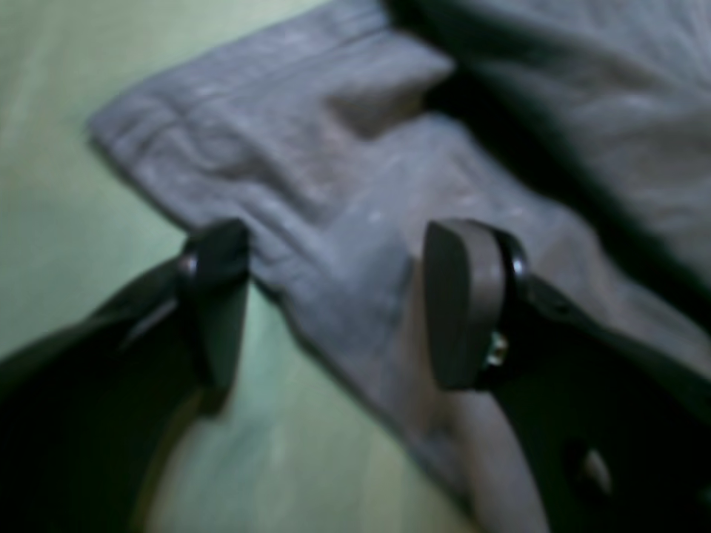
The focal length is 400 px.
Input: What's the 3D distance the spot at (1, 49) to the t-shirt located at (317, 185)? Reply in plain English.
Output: ~94 mm
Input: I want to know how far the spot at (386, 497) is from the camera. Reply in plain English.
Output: About 112 mm.
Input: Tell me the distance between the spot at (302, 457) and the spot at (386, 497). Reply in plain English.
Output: 26 mm
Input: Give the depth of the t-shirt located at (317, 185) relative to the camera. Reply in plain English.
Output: The depth is 124 mm.
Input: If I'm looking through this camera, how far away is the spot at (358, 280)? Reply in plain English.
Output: The camera is 110 mm from the spot at (358, 280).
